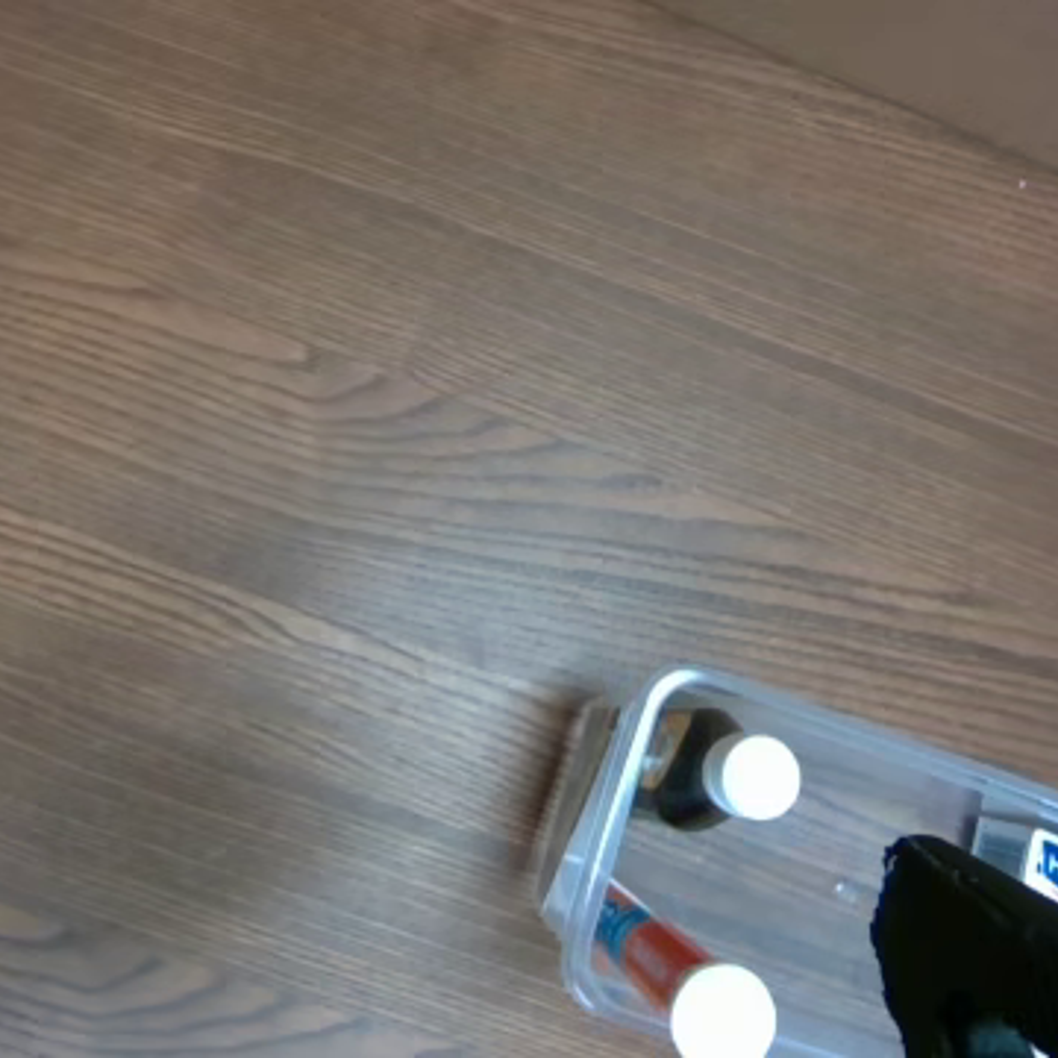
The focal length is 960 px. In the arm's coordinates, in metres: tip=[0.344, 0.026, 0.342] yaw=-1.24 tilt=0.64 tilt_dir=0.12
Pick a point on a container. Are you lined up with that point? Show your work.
Container: at (762, 886)
Where the gripper would land if lowered straight down: (293, 731)
Offset right in the picture: about 0.226 m
Offset up in the picture: about -0.072 m
Picture right, in the arm's axes = (cos(yaw), sin(yaw)) = (cos(-1.24), sin(-1.24)) = (0.325, -0.946)
Picture up, in the arm's axes = (-sin(yaw), cos(yaw)) = (0.946, 0.325)
Move = offset right * picture right + offset up * picture up = 0.226 * (0.325, -0.946) + (-0.072) * (0.946, 0.325) = (0.005, -0.237) m
Goal = tip + move = (0.344, 0.026) + (0.005, -0.237) = (0.349, -0.211) m
Length of the move = sqrt(0.005^2 + (-0.237)^2) = 0.237 m
Lined up (within 0.02 m)? 0.237 >= 0.02, so no
